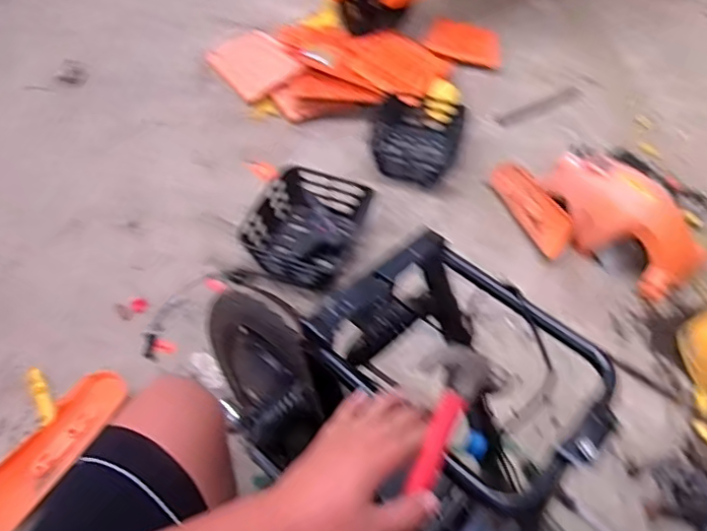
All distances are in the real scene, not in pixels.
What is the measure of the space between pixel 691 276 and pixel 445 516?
1.180 meters

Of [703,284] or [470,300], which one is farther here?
[703,284]

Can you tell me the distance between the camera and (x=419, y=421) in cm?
52.5

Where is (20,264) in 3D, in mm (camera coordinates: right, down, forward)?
(-852, -5, 1429)

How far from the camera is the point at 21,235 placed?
4.944 ft

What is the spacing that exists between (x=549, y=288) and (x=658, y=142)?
3.037 ft

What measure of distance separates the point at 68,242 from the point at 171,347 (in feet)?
1.402

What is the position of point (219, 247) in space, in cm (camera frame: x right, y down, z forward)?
(-35.5, -5.1, 150.0)

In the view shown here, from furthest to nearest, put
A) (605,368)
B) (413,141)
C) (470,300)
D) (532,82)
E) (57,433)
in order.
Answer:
(532,82) → (413,141) → (57,433) → (470,300) → (605,368)

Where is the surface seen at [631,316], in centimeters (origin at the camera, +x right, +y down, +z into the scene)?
(70.9, 12.6, 151.8)

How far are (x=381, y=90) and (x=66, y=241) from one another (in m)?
1.163

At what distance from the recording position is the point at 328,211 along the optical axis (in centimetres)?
165.0

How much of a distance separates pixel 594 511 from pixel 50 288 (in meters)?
1.297

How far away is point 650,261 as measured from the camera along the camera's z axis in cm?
153.4

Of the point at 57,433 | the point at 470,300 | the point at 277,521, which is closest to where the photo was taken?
the point at 277,521

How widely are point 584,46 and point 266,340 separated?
2182 mm

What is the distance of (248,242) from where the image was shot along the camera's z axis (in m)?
1.483

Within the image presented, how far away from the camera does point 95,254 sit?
1463 mm

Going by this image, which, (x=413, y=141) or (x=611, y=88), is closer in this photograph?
(x=413, y=141)

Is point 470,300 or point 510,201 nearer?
point 470,300

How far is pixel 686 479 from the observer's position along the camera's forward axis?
120.3cm

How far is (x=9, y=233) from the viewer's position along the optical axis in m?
1.502

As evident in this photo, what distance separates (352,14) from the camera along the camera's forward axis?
2.336 metres
